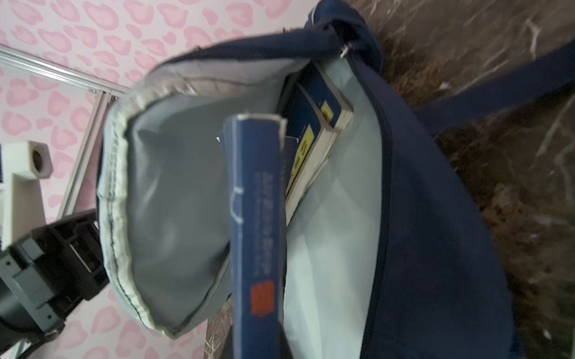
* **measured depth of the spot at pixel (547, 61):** 0.202 m.
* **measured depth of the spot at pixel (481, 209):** 0.223 m.
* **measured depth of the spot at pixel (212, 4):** 0.508 m.
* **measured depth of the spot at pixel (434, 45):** 0.283 m.
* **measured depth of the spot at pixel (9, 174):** 0.181 m.
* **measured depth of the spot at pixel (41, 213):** 0.208 m.
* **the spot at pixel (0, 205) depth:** 0.182 m.
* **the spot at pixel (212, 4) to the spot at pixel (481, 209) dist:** 0.549 m.
